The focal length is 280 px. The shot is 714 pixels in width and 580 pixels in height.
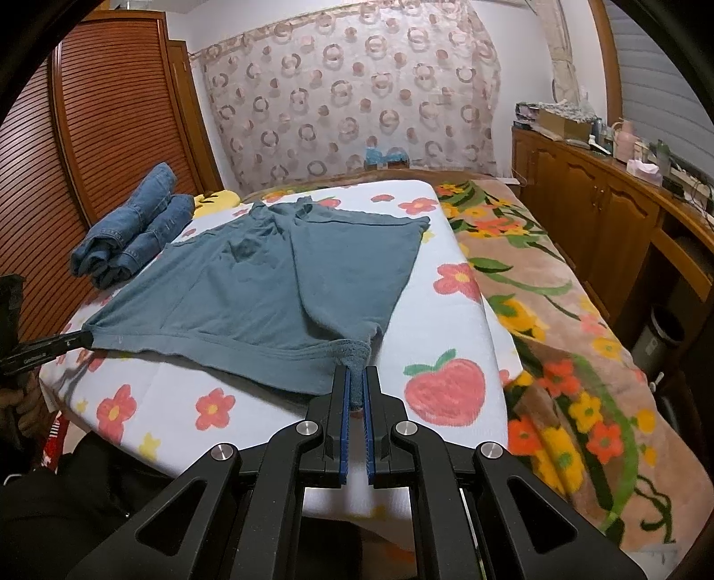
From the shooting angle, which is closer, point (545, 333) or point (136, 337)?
point (136, 337)

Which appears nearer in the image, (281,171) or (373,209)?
(373,209)

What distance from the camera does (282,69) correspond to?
5.091ft

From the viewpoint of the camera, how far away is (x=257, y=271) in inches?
12.76

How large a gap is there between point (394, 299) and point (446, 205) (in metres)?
1.024

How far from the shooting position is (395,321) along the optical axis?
0.693ft

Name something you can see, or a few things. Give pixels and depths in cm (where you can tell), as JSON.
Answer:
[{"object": "shorts", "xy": [286, 286], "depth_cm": 28.2}, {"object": "wooden cabinet", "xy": [603, 210]}, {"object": "slatted wardrobe", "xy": [112, 112]}, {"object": "flowered blanket", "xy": [558, 312], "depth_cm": 51.5}]

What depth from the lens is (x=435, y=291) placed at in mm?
230

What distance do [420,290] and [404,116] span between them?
2086 millimetres

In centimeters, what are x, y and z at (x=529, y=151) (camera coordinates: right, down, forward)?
(119.8, -106.4, 142.3)

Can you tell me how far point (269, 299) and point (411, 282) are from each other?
0.136m

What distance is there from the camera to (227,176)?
7.056 feet

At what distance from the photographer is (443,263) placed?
10.24 inches

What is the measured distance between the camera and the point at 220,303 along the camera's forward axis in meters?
0.281

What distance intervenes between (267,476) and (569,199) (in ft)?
5.579

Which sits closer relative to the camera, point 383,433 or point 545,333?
point 383,433

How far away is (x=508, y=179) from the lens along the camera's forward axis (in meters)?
1.753

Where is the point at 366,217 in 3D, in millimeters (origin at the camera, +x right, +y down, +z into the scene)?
(20, -127, 384)
